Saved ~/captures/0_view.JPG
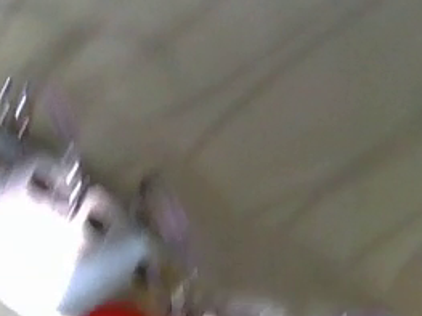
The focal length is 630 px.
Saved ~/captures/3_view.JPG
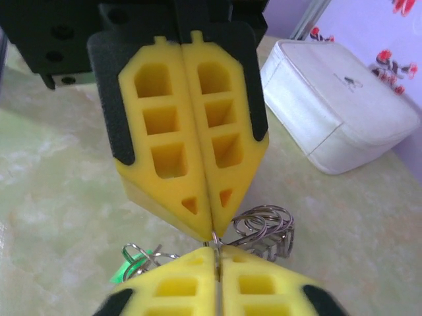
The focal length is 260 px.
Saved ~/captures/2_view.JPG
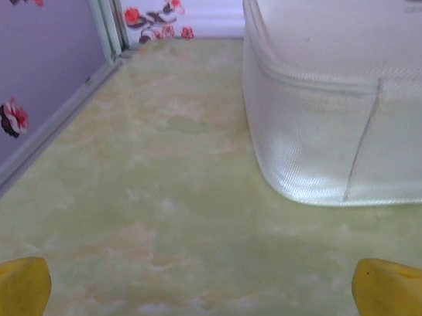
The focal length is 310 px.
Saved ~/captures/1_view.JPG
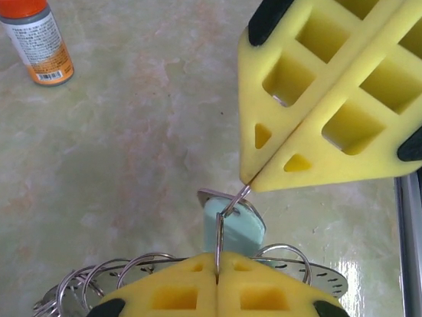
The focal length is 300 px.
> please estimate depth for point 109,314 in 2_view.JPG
Around 0.158 meters.
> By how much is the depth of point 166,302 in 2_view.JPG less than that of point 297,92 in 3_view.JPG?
0.272 meters.
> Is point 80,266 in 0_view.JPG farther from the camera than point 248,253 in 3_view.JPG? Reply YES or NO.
YES.
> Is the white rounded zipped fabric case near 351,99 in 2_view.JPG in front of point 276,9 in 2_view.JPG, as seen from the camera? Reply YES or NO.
YES.
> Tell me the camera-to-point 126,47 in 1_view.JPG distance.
Around 0.435 meters.
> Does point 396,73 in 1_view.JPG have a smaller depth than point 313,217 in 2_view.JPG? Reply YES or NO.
YES.
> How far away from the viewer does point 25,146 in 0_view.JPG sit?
Around 0.105 meters.
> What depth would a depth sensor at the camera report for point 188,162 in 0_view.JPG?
Around 0.101 meters.
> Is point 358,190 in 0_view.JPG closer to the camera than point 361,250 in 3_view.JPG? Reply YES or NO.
YES.
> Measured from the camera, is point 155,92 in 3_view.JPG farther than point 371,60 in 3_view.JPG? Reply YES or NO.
NO.
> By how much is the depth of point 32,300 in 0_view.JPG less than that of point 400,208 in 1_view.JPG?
0.185 meters.
